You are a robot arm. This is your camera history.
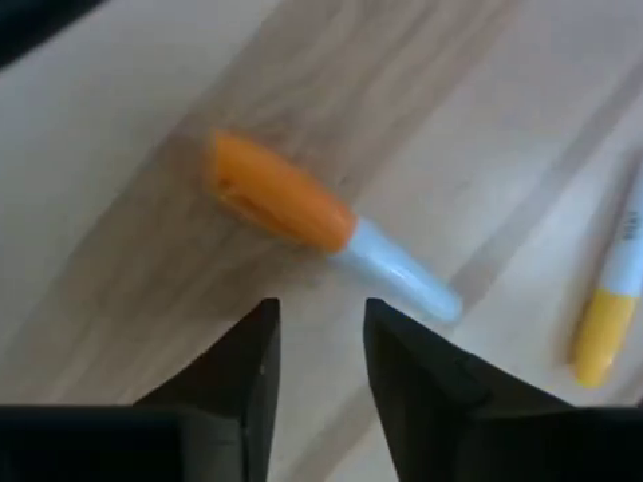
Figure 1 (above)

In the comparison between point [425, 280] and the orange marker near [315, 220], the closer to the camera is the orange marker near [315, 220].
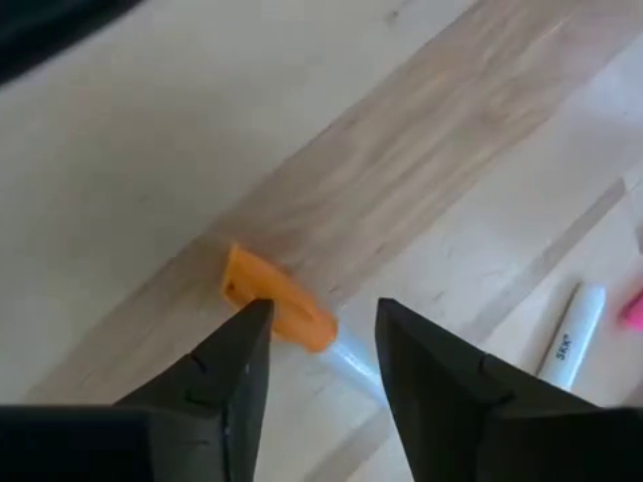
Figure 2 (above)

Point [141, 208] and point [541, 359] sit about 6.6 inches from each other.
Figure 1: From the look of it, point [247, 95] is 3.6 inches from the camera.
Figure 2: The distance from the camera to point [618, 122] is 6.3 inches.
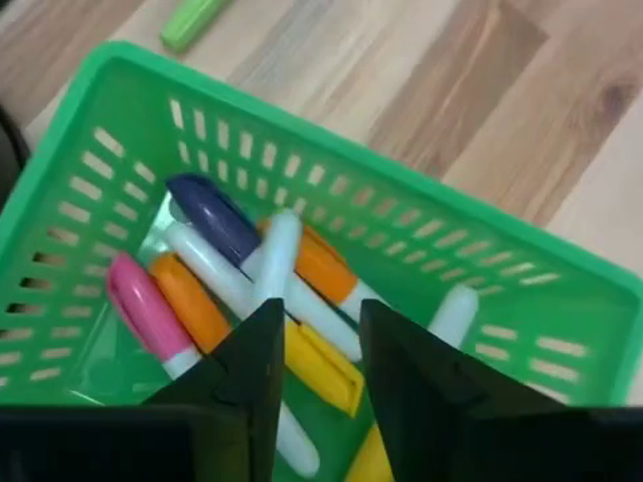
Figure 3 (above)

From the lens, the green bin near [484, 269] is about 5.3 inches away.
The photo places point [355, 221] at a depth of 5.4 inches.
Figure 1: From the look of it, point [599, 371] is 6.6 inches from the camera.
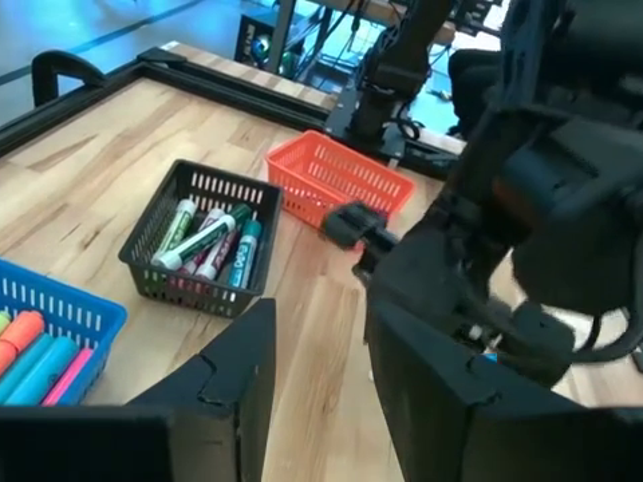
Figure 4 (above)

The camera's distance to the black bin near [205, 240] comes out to 15.1 inches.
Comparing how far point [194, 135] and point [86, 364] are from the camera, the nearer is point [86, 364].
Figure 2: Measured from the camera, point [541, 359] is 7.3 inches away.
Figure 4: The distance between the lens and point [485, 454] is 2.3 inches.
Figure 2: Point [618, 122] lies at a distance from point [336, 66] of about 4.4 inches.
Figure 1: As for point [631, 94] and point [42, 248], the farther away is point [631, 94].
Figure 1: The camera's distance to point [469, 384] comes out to 2.6 inches.
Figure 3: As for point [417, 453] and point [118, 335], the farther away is point [118, 335].
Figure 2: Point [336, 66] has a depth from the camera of 4.2 inches.
